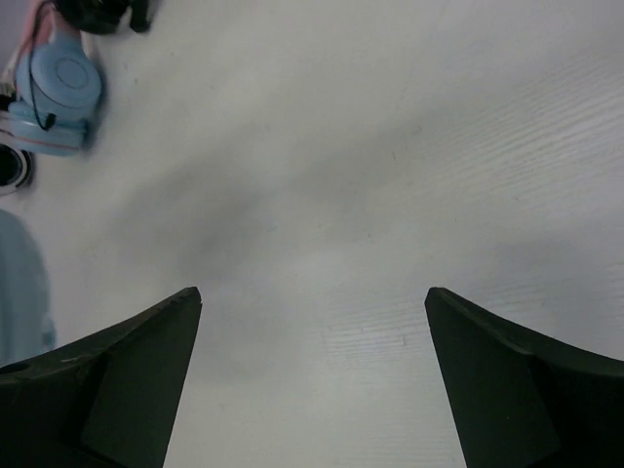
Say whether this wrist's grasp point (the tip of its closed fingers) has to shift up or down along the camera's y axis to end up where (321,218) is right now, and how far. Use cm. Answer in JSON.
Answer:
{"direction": "up", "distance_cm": 3.7}

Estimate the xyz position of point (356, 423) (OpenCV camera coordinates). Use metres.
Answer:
(0.032, 0.150, 0.306)

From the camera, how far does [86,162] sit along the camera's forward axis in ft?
1.678

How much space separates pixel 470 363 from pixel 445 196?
0.154 metres

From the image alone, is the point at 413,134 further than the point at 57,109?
No

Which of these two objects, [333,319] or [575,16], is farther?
[333,319]

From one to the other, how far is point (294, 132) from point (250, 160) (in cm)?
5.5

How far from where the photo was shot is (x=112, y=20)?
0.392 m

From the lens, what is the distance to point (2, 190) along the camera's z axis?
583mm

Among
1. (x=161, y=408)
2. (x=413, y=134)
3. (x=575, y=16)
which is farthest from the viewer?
(x=413, y=134)

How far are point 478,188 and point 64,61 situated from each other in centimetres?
45.2

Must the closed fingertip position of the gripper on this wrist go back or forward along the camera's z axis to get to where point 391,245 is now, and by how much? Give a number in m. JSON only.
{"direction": "forward", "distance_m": 0.122}

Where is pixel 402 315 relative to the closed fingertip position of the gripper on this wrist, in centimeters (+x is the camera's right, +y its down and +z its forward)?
(6.3, 3.3, 12.4)

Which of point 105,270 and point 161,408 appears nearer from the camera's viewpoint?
point 161,408

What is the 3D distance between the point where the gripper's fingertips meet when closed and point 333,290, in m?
0.157

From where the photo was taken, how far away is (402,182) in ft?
0.857

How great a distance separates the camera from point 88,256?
538 millimetres

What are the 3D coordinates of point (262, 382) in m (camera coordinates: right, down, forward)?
(-0.051, 0.138, 0.362)

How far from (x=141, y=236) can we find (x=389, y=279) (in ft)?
1.037

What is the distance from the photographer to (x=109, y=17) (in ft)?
1.268

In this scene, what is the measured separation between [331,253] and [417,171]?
92 mm

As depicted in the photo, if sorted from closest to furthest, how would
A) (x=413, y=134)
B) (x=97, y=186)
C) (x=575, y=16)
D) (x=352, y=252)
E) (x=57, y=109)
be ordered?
(x=575, y=16) < (x=413, y=134) < (x=352, y=252) < (x=57, y=109) < (x=97, y=186)

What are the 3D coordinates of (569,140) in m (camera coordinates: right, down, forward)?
(0.136, -0.052, 0.204)

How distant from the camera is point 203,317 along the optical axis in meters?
0.402

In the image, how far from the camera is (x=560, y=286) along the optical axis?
21.4 cm

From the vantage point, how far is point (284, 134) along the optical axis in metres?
0.315

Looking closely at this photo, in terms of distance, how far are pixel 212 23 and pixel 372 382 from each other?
0.342m
